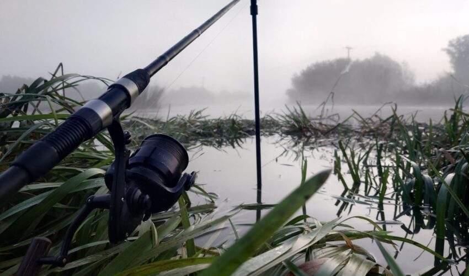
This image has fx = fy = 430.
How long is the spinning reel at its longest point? From one end to the other, the spinning reel is roughly 160 mm.
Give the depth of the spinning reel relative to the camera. From the viewpoint of this photo, the spinning reel is 321 mm away.
